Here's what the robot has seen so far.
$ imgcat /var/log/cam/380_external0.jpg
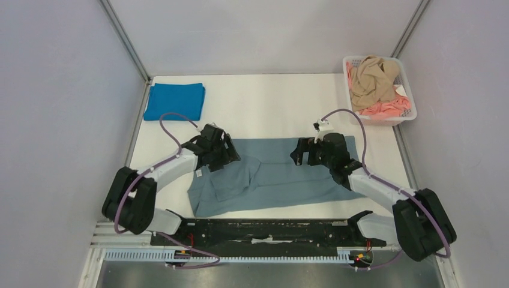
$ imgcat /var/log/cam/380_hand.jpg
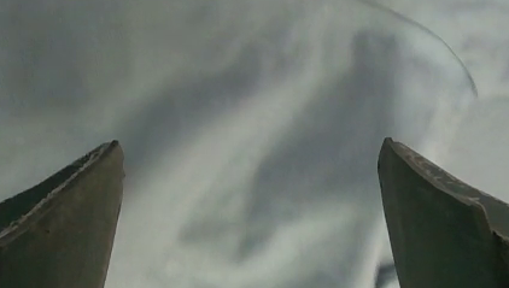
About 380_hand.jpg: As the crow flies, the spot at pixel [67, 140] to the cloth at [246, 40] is 6.5 centimeters.
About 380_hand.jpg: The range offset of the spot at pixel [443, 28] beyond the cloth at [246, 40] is 3.2 centimeters.
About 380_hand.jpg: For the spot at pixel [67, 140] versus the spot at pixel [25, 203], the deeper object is the spot at pixel [67, 140].
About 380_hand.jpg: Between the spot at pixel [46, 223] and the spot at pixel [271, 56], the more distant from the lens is the spot at pixel [271, 56].
